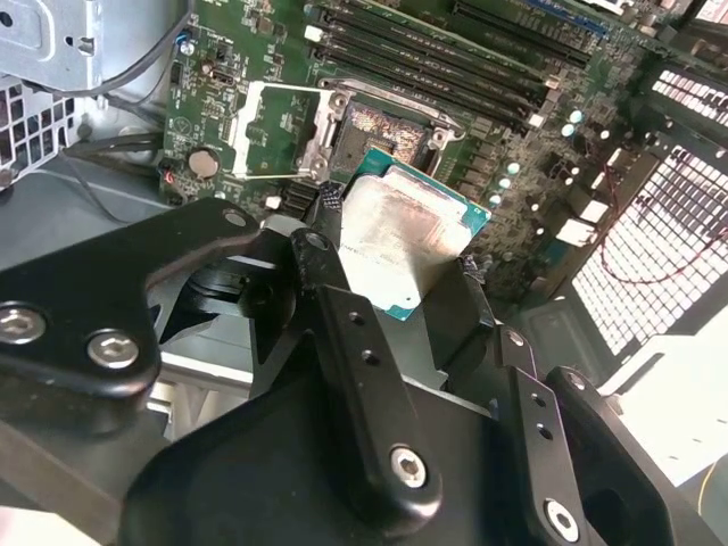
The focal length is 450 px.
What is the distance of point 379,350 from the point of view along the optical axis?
3.11 inches

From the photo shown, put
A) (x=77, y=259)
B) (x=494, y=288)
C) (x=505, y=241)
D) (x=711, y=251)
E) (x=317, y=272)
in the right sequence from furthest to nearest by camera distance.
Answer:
(x=494, y=288)
(x=505, y=241)
(x=711, y=251)
(x=317, y=272)
(x=77, y=259)

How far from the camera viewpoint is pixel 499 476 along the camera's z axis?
0.074 m

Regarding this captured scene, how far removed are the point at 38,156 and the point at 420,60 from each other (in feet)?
0.812

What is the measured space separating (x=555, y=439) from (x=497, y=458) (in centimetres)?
1.2

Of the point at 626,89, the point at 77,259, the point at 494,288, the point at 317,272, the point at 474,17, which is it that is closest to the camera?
the point at 77,259

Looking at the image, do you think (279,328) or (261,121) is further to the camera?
(261,121)

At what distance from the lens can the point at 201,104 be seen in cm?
29.8

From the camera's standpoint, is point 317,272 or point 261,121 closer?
point 317,272

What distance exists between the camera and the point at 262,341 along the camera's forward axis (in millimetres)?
108

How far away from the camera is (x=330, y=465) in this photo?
0.064 m

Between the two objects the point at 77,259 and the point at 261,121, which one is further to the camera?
the point at 261,121

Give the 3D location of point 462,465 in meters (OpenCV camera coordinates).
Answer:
(0.016, 0.032, 0.073)

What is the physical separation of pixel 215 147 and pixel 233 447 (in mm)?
290

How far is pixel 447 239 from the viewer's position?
146 mm

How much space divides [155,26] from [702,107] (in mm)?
324

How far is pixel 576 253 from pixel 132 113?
33.5cm

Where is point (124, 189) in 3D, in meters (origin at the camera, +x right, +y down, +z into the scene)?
(-0.176, -0.061, 0.333)

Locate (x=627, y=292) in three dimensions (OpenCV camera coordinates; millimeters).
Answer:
(163, 13, 275)

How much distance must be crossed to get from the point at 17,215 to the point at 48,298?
27.6 cm

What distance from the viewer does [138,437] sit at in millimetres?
60

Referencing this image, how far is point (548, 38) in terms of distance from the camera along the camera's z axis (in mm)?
267

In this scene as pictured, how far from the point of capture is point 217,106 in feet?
0.979
